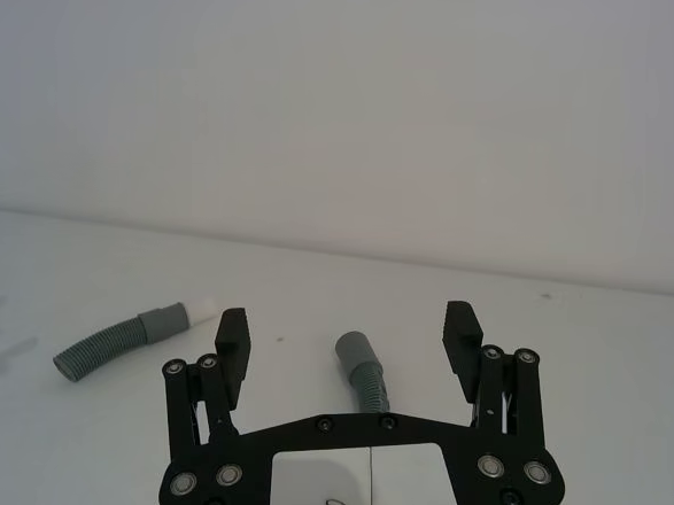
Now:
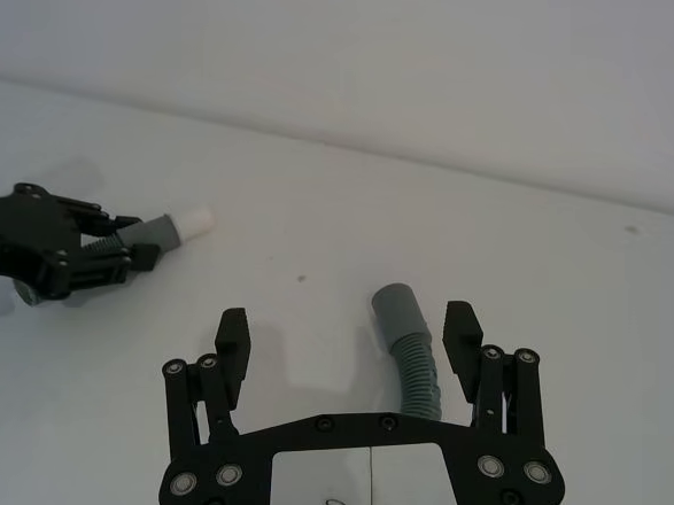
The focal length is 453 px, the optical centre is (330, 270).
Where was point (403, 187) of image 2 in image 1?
[362, 273]
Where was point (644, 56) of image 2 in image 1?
[522, 169]
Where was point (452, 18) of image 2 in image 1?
[386, 148]
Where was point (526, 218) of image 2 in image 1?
[461, 292]
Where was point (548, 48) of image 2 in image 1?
[456, 166]
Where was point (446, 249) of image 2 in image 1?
[397, 316]
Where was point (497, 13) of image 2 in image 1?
[416, 144]
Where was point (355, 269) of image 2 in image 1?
[324, 332]
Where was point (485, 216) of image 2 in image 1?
[428, 291]
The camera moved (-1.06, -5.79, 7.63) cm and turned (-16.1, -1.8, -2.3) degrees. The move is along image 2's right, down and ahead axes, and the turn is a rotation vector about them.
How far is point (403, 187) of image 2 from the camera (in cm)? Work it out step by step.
Match in image 1: (362, 273)
Lens distortion: small
With the camera's turn undone = (362, 273) rotated by (16.1, 1.8, 2.3) degrees = (380, 144)
Disparity in y = 144 - 187 = -43 px
Pixels from centre = 144 - 270 = -126 px
Depth = (focal length * move down - pixels from centre * move ahead) / disparity = (453 * (-5.79) - (-126) * 7.63) / (-43) = (-2622.87 - (-961.38)) / (-43) = -1661.49 / (-43) = 38.6 cm
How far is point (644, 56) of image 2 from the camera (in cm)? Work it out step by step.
Match in image 1: (522, 169)
Lens distortion: small
With the camera's turn undone = (522, 169) rotated by (16.1, 1.8, 2.3) degrees = (569, 29)
Disparity in x = 569 - 644 = -75 px
Pixels from centre = 569 - 330 = 239 px
Depth = (focal length * move right - pixels from centre * move ahead) / disparity = (453 * (-1.06) - 239 * 7.63) / (-75) = (-480.18 - 1823.57) / (-75) = -2303.75 / (-75) = 30.7 cm
